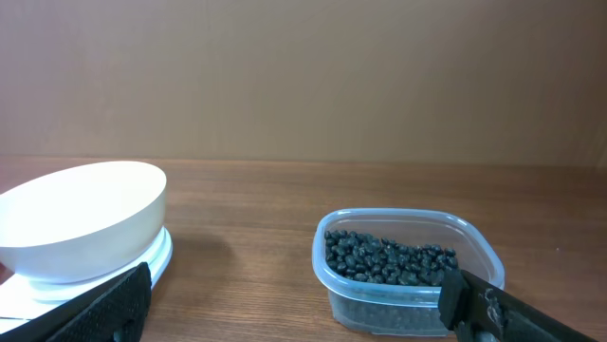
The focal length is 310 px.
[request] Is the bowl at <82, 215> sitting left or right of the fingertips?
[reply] The bowl at <82, 215>? left.
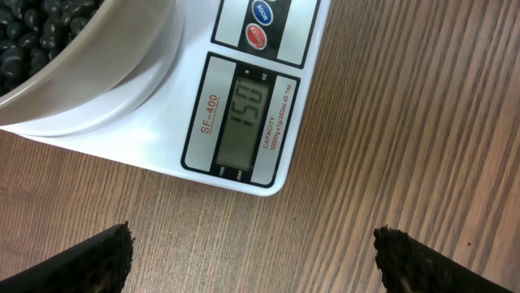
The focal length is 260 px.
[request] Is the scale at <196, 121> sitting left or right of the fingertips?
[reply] The scale at <196, 121>? left.
